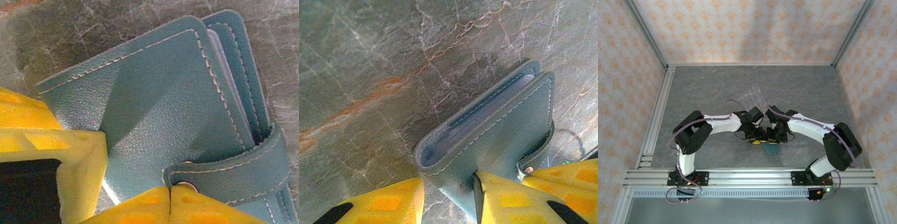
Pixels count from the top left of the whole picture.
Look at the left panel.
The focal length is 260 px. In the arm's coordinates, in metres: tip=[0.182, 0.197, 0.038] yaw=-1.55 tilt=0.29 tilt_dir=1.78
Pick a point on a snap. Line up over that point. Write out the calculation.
Snap: at (185, 187)
Going straight down, the gripper lands at: (188, 153)
Gap right in the picture ≈ 0.005 m
Gap up in the picture ≈ 0.008 m, ignoring height (the point only appears below the landing spot because of the viewpoint)
Picture right, in the arm's axes = (cos(yaw), sin(yaw)) = (cos(-1.55), sin(-1.55)) = (0.021, -1.000)
Picture up, in the arm's axes = (-sin(yaw), cos(yaw)) = (1.000, 0.021)
Move = gap right × picture right + gap up × picture up = 0.005 × (0.021, -1.000) + 0.008 × (1.000, 0.021) = (0.008, -0.005) m
Target = tip + move = (0.182, 0.197) + (0.008, -0.005) = (0.190, 0.192) m
Length of the move = √(0.008² + (-0.005)²) = 0.009 m
Lined up before moving (within 0.02 m)? 0.009 < 0.02, so yes
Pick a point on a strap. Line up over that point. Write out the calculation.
Strap: at (241, 170)
Going straight down, the gripper lands at: (188, 153)
Gap right in the picture ≈ 0.022 m
Gap up in the picture ≈ 0.015 m, ignoring height (the point only appears below the landing spot because of the viewpoint)
Picture right, in the arm's axes = (cos(yaw), sin(yaw)) = (cos(-1.55), sin(-1.55)) = (0.021, -1.000)
Picture up, in the arm's axes = (-sin(yaw), cos(yaw)) = (1.000, 0.021)
Move = gap right × picture right + gap up × picture up = 0.022 × (0.021, -1.000) + 0.015 × (1.000, 0.021) = (0.015, -0.022) m
Target = tip + move = (0.182, 0.197) + (0.015, -0.022) = (0.197, 0.175) m
Length of the move = √(0.015² + (-0.022)²) = 0.027 m
Lined up before moving (within 0.02 m)? 0.027 ≥ 0.02, so no
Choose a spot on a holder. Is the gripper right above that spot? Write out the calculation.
Holder: at (156, 91)
Going straight down, the gripper lands at: (188, 153)
Gap right in the picture ≈ -0.007 m
Gap up in the picture ≈ 0.038 m
Picture right, in the arm's axes = (cos(yaw), sin(yaw)) = (cos(-1.55), sin(-1.55)) = (0.021, -1.000)
Picture up, in the arm's axes = (-sin(yaw), cos(yaw)) = (1.000, 0.021)
Move = gap right × picture right + gap up × picture up = -0.007 × (0.021, -1.000) + 0.038 × (1.000, 0.021) = (0.038, 0.008) m
Target = tip + move = (0.182, 0.197) + (0.038, 0.008) = (0.220, 0.205) m
Length of the move = √(0.038² + 0.008²) = 0.039 m
Lined up (within 0.02 m)? 0.039 ≥ 0.02, so no
